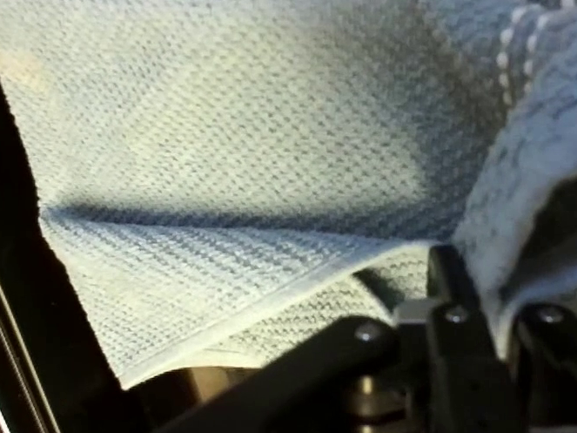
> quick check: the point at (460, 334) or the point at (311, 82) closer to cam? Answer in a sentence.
Of the point at (460, 334) and the point at (311, 82), the shallower in depth is the point at (460, 334).
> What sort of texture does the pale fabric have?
A bumpy, woven texture
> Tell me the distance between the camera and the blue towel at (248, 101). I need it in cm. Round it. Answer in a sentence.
In this image, the depth of the blue towel at (248, 101) is roughly 22 cm.
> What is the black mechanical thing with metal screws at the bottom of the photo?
It is the gripper that the camera is mounted with.
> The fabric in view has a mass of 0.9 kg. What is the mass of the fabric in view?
0.9 kg
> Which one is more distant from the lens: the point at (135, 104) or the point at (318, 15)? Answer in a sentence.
Between the point at (135, 104) and the point at (318, 15), the greater distance from the camera belongs to the point at (135, 104).
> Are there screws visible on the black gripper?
Yes, screws can be seen on the black gripper.
